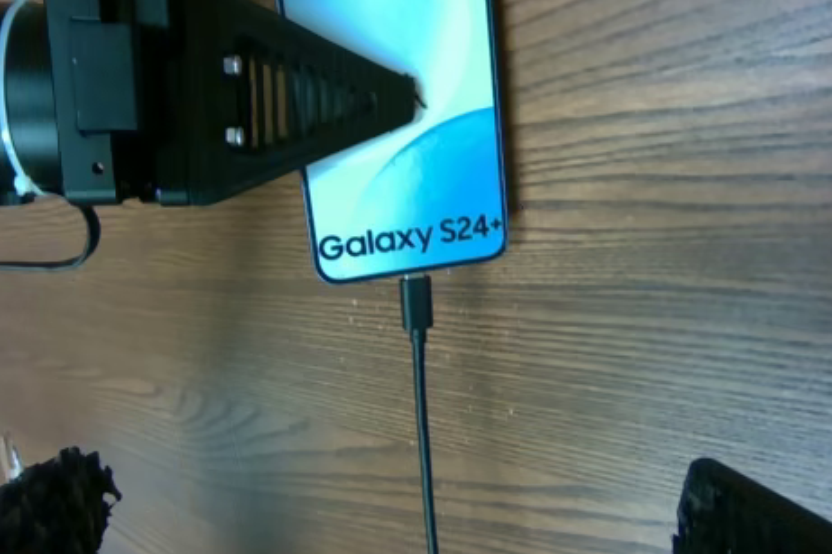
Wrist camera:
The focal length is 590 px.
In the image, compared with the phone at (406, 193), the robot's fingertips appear lower.
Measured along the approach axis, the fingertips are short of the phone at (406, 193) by 13.4cm.
